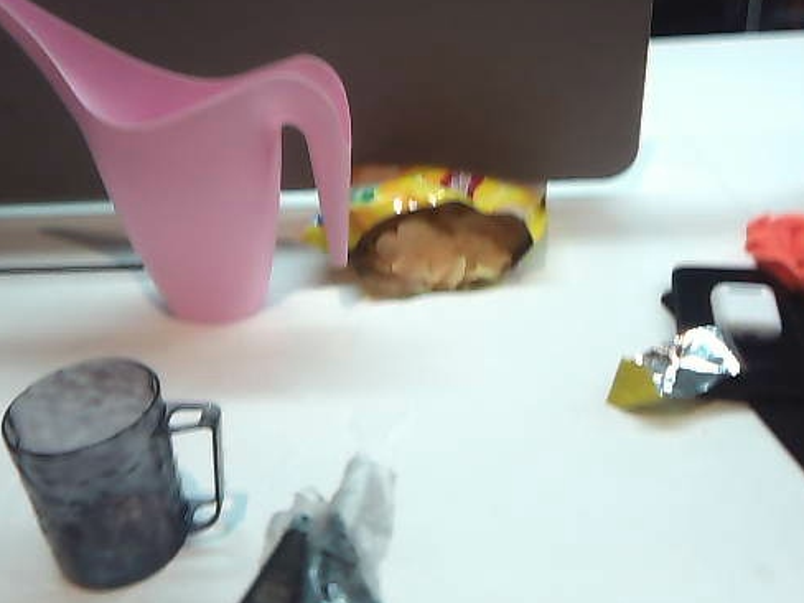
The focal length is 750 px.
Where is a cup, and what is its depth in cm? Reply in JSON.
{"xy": [99, 470], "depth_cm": 36.1}
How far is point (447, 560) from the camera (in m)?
0.399
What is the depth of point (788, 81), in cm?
115.5
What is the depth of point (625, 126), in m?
0.760
